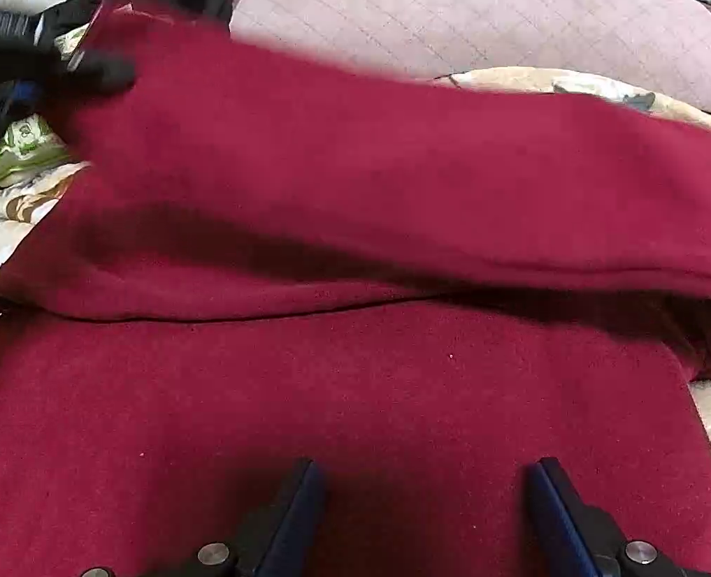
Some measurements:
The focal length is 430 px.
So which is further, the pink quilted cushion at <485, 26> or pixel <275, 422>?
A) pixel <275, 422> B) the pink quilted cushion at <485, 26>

B) the pink quilted cushion at <485, 26>

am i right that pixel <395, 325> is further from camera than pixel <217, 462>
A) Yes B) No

A) Yes

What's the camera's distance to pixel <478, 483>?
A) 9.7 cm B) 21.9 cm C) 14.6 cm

A) 9.7 cm

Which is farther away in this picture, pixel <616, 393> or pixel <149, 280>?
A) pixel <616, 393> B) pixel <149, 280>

B) pixel <149, 280>

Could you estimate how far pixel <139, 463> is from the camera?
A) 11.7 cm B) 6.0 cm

A) 11.7 cm

